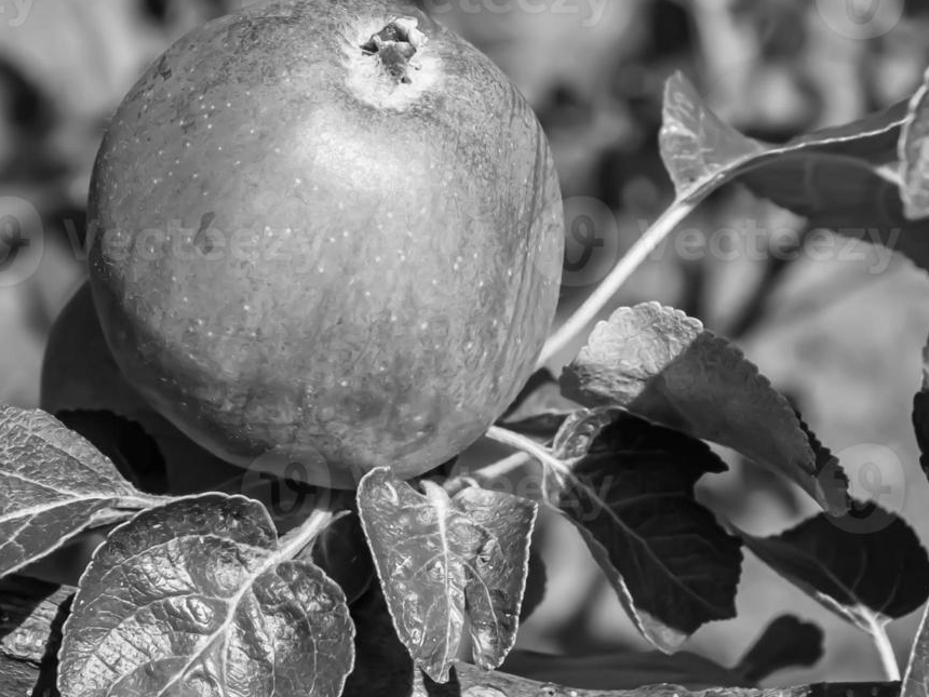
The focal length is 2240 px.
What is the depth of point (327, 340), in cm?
32.6
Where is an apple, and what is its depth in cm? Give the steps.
Pixel: (326, 237)
Endpoints: (255, 9), (398, 470)
Size in the image = sqrt((398 - 255)**2 + (470 - 9)**2) = 483 px
True size ~ 7.1 cm
Depth = focal length * true size / size in the image = 2240 * 7.1 / 483 = 32.9 cm
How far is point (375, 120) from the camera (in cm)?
32.5
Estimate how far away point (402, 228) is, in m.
0.323
